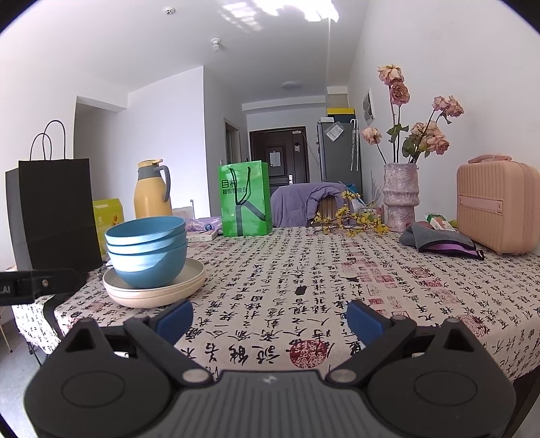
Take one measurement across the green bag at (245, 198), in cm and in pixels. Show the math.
Actual size: about 18.4 cm
Edge pixels: (220, 201), (269, 197)
Size in the image = sqrt((269 - 220)^2 + (201 - 197)^2) = 49 px
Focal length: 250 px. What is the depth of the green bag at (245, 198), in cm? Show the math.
Depth = focal length * actual size / size in the image = 250 * 18.4 / 49 = 93.9 cm
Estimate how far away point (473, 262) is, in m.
0.435
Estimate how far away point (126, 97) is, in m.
2.961
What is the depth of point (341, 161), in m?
3.208
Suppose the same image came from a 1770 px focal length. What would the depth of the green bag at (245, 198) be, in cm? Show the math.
Depth = focal length * actual size / size in the image = 1770 * 18.4 / 49 = 664.7 cm
